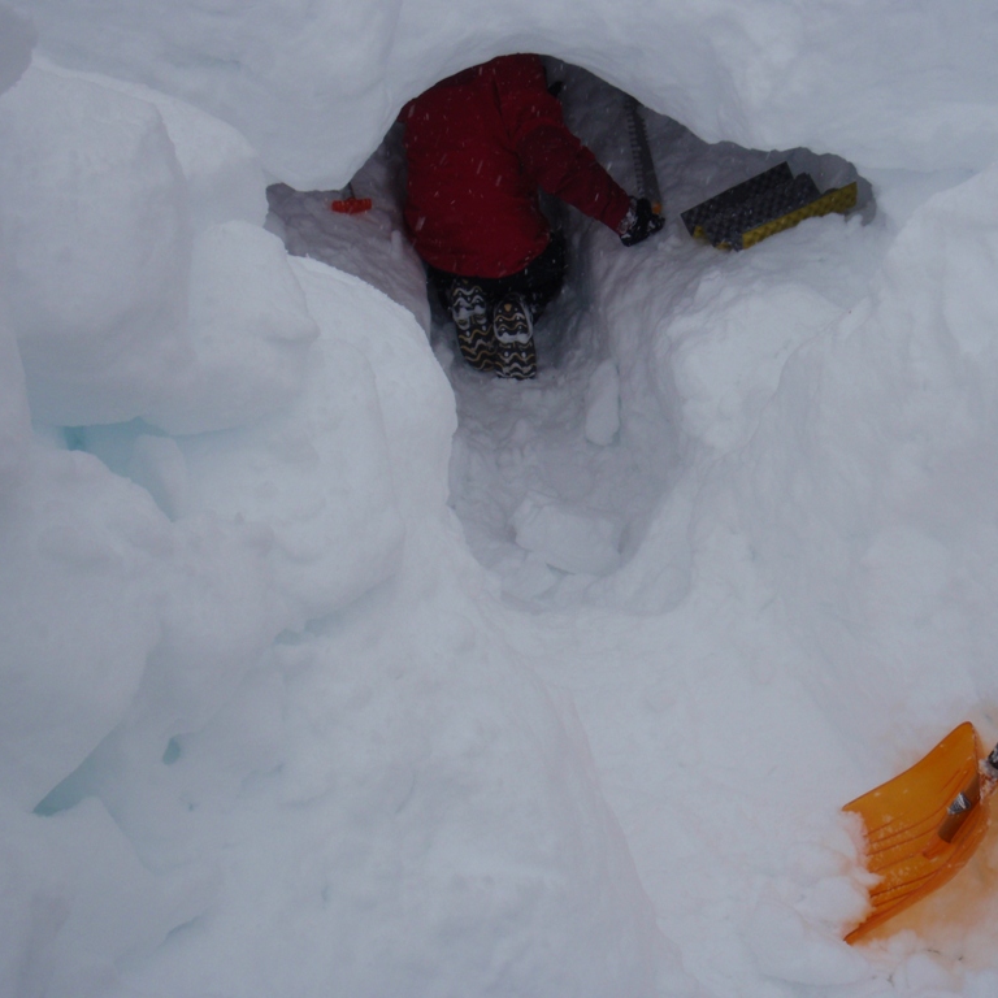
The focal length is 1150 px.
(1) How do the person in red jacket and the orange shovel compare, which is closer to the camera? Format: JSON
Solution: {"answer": "orange shovel"}
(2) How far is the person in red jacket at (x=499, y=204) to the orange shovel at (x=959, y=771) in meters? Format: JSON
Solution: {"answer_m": 1.87}
